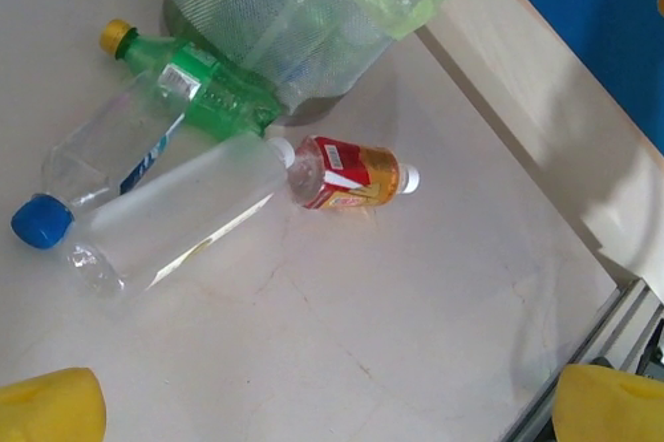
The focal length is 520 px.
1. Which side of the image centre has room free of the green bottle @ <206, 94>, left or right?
Right
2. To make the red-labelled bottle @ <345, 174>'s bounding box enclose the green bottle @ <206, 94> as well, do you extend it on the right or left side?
Left
